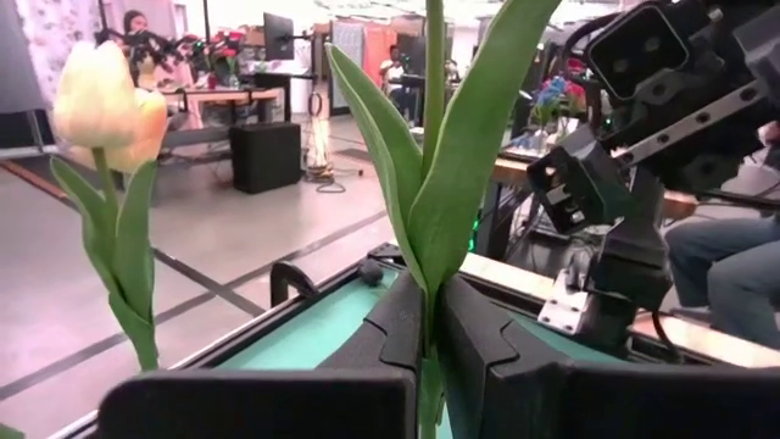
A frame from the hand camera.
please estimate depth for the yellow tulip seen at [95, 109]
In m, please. approximately 0.165 metres
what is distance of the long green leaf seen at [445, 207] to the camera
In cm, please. approximately 9.4 centimetres
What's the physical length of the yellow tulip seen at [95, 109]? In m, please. approximately 0.041 metres
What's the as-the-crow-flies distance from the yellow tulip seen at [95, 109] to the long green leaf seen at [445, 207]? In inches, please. approximately 6.3 inches
